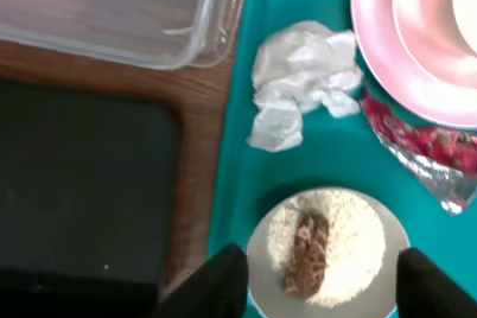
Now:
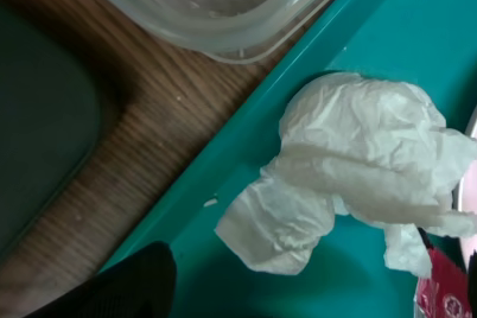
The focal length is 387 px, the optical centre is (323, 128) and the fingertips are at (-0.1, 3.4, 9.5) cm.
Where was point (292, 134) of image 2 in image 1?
[256, 80]
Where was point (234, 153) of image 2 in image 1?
[241, 107]
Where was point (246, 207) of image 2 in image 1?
[259, 127]
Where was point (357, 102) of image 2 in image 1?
[275, 48]
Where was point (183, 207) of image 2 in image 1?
[234, 149]
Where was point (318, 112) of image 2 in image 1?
[263, 63]
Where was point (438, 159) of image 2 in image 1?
[329, 52]
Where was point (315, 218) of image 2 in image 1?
[291, 114]
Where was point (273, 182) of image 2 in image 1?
[266, 109]
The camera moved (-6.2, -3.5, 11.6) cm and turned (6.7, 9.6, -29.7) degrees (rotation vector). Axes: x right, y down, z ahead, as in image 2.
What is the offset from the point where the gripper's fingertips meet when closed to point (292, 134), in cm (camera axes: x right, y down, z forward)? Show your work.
In image 1: (256, 80)
Lens distortion: small
Corrected for the turn = (256, 80) rotated by (-6.7, -9.6, 29.7) degrees = (213, 78)
Disparity in x = 213 − 292 = -79 px
Pixels from centre = 213 − 323 = -110 px
Depth = (focal length × move right − pixels from centre × move ahead) / disparity = (387 × (-6.2) − (-110) × 11.6) / (-79) = (-2399.4 − (-1276)) / (-79) = -1123.4 / (-79) = 14.2 cm
Right of the camera = (x − centre x) × depth / focal length = (292 − 323) × 14.2 / 387 = -1.1 cm
Down from the camera = (y − centre y) × depth / focal length = (134 − 128) × 14.2 / 387 = 0.2 cm
Offset = (right, down, depth) − fingertips = (-1.1, 0.2, 14.2) − (-0.1, 3.4, 9.5) = (-1.0, -3.2, 4.7) cm
Between the fingers? no
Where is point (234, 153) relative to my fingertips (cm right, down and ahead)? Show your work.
In image 1: (241, 107)
Lens distortion: small
Corrected for the turn = (241, 107) rotated by (-6.7, -9.6, 29.7) degrees = (185, 94)
Disparity in y = 94 − 153 = -59 px
Pixels from centre = 94 − 128 = -34 px
Depth = (focal length × move down − pixels from centre × move ahead) / disparity = (387 × (-3.5) − (-34) × 11.6) / (-59) = (-1354.5 − (-394.4)) / (-59) = -960.1 / (-59) = 16.3 cm
Right of the camera = (x − centre x) × depth / focal length = (234 − 323) × 16.3 / 387 = -3.7 cm
Down from the camera = (y − centre y) × depth / focal length = (153 − 128) × 16.3 / 387 = 1.1 cm
Offset = (right, down, depth) − fingertips = (-3.7, 1.1, 16.3) − (-0.1, 3.4, 9.5) = (-3.6, -2.3, 6.8) cm
Between the fingers? no
